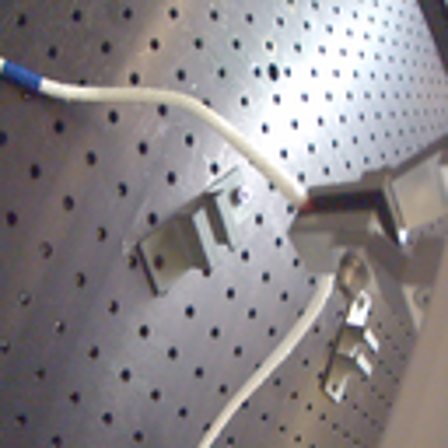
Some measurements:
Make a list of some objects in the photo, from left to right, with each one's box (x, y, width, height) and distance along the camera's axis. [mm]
metal bracket: [140, 168, 108, 126]; 231 mm
metal bracket: [326, 290, 52, 112]; 330 mm

